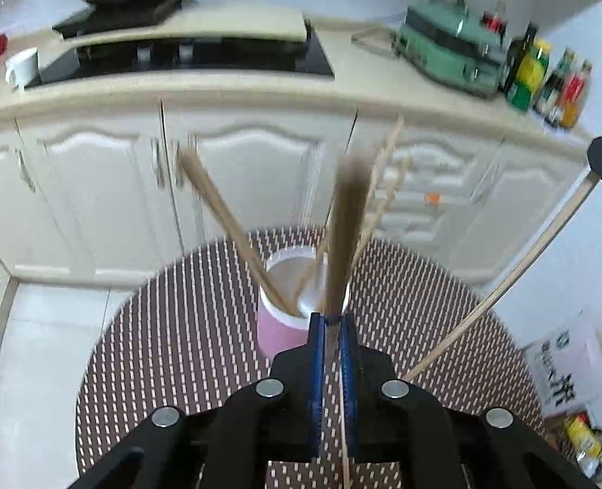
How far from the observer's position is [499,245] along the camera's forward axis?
107.0cm

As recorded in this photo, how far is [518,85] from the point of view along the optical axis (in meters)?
0.75

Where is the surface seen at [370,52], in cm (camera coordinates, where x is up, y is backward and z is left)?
(54.2, -82.3, -18.6)

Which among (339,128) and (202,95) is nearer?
(202,95)

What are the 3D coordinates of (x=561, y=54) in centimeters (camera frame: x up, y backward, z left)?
(68.5, -78.1, -91.1)

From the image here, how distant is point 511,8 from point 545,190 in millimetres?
718

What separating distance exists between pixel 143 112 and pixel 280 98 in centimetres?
28.2

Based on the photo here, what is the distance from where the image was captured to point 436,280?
448 millimetres

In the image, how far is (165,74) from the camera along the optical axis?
1.896 ft

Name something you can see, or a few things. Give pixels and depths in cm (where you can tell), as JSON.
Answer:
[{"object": "cup", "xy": [281, 338], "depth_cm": 29.6}, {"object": "black hob", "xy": [200, 56], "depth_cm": 64.6}, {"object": "green appliance", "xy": [456, 46], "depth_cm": 65.1}, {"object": "blurred brown chopstick", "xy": [350, 209]}, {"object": "beige counter", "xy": [358, 67], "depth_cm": 71.8}, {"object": "round table", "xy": [178, 350], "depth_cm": 33.8}]

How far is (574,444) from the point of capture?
636 millimetres

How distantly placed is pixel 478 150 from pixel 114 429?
89.0cm

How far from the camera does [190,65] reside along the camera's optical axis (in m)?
0.61

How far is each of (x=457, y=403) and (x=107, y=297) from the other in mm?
1158

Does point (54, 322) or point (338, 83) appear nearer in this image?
point (338, 83)

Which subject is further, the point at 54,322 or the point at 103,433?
the point at 54,322

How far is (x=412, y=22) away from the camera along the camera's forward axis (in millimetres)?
771

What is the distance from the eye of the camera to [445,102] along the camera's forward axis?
2.227 ft
